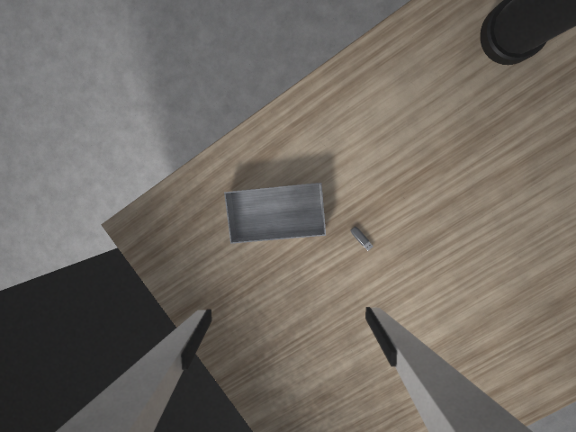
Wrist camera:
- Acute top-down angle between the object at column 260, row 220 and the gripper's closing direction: 5°
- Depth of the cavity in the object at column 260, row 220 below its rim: 0.037 m
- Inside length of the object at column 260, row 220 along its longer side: 0.147 m
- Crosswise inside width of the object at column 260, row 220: 0.078 m
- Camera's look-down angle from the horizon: 82°
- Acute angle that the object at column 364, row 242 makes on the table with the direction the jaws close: 49°
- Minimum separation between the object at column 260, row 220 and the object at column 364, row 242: 0.042 m
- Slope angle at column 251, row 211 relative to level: 0°
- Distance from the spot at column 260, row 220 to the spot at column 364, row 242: 0.177 m
